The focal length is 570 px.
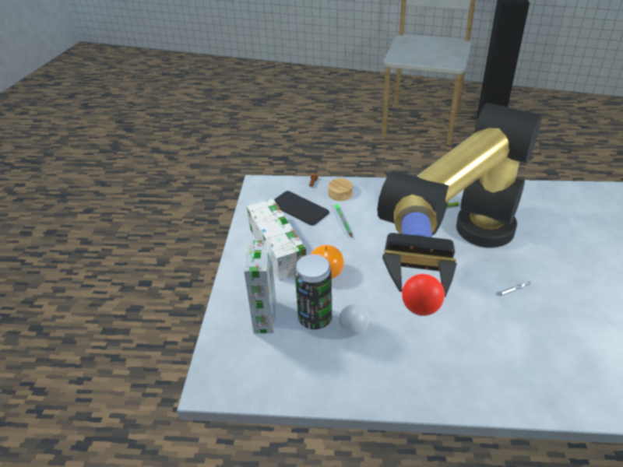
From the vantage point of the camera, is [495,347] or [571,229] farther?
[571,229]

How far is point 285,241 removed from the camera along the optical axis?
122.7cm

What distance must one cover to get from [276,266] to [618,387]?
68.6 cm

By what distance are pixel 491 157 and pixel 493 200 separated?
0.13 metres

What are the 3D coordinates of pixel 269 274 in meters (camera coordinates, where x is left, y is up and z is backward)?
(0.078, -0.076, -1.050)

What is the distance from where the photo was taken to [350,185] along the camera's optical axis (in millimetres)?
1444

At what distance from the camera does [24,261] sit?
2.63m

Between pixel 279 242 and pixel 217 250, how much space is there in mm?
1470

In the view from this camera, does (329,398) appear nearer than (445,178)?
Yes

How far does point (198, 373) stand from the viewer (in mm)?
1055

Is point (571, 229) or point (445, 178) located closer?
point (445, 178)

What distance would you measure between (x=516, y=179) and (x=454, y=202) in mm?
199

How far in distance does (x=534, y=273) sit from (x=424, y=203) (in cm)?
35.3

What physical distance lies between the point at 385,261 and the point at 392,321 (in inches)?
8.79

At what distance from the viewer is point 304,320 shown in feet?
3.64

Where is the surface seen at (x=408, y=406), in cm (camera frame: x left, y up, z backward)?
(-16.9, -30.1, -98.8)

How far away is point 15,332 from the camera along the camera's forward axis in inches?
90.81

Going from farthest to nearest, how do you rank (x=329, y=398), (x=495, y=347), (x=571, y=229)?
(x=571, y=229) → (x=495, y=347) → (x=329, y=398)

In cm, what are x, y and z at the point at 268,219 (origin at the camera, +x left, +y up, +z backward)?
(9.8, 3.3, -128.8)

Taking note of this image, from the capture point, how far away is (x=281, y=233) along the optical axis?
1247 mm

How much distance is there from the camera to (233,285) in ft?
4.03

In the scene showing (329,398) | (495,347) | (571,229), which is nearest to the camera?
(329,398)

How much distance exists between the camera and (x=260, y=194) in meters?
1.47
